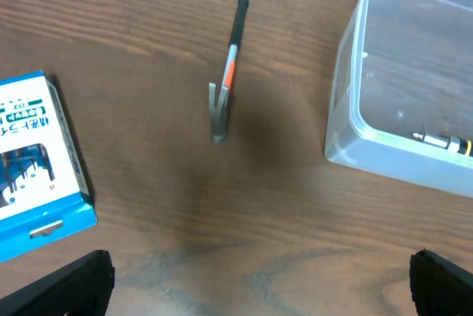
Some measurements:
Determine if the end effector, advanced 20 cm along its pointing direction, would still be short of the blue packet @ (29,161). Nope.
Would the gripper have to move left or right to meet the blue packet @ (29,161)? Should be left.
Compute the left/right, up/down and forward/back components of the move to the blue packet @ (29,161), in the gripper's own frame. Go 20.2 cm left, 3.3 cm down and 14.3 cm forward.
